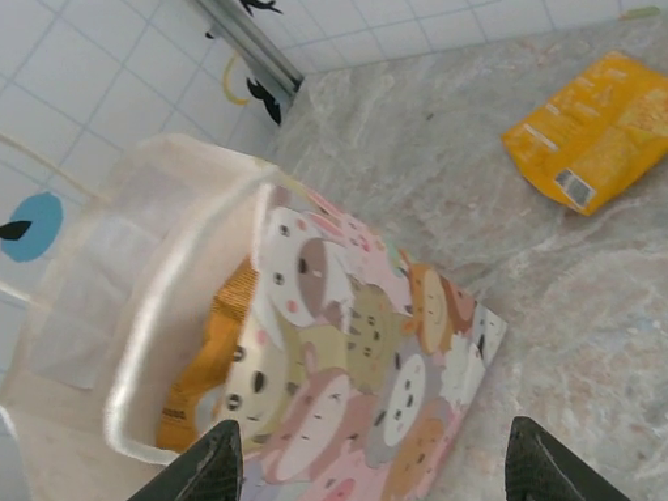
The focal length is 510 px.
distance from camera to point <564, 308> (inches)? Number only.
15.0
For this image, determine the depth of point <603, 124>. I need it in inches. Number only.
16.0
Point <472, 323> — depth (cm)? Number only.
35.2
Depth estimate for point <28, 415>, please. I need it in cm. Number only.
27.5
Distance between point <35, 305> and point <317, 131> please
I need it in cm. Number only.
45.9
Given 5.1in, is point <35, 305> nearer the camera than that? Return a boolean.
False
